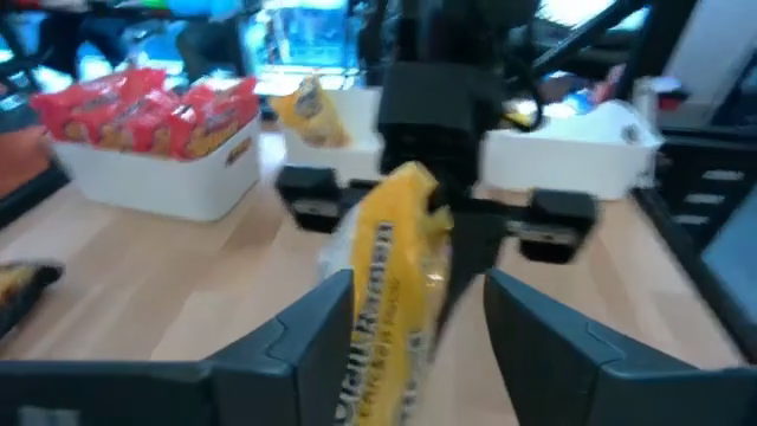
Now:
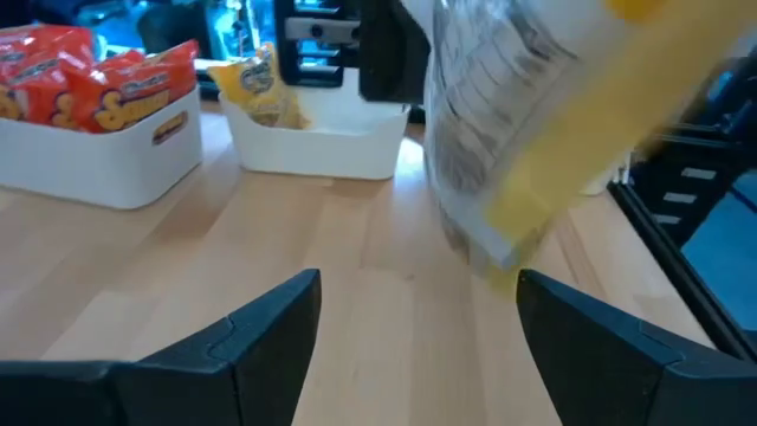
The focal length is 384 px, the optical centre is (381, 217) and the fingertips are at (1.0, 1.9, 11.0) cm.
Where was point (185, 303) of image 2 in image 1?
[261, 301]
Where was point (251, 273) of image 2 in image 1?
[311, 275]
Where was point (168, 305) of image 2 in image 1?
[248, 303]
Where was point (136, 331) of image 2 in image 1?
[225, 325]
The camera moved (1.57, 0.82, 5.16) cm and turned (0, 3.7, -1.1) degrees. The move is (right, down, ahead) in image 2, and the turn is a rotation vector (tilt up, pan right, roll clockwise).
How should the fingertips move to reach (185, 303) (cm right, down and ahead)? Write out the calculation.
In image 1: (261, 301)
Lens distortion: small
Without the rotation = (261, 301) rotated by (0, -3.7, 1.1) degrees = (232, 300)
Parallax in x = 232 - 185 = 47 px
Pixels from centre = 232 - 381 = -149 px
Depth = (focal length * move right - pixels from centre * move ahead) / parallax = (384 * 1.57 - (-149) * 5.16) / 47 = (602.88 - (-768.84)) / 47 = 1371.72 / 47 = 29.2 cm
Right of the camera: about -15.1 cm
Down from the camera: about 6.6 cm
From the fingertips = (right, down, depth) - fingertips = (-15.1, 6.6, 29.2) - (1.0, 1.9, 11.0) = (-16.1, 4.7, 18.2) cm
Between the fingers? no
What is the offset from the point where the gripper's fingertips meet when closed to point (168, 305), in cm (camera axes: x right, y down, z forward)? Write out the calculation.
In image 1: (248, 303)
Lens distortion: small
Without the rotation = (248, 303) rotated by (0, -3.7, 1.1) degrees = (218, 302)
Parallax in x = 218 - 168 = 50 px
Pixels from centre = 218 - 381 = -163 px
Depth = (focal length * move right - pixels from centre * move ahead) / parallax = (384 * 1.57 - (-163) * 5.16) / 50 = (602.88 - (-841.08)) / 50 = 1443.96 / 50 = 28.9 cm
Right of the camera: about -16.3 cm
Down from the camera: about 6.7 cm
From the fingertips = (right, down, depth) - fingertips = (-16.3, 6.7, 28.9) - (1.0, 1.9, 11.0) = (-17.3, 4.8, 17.9) cm
Between the fingers? no
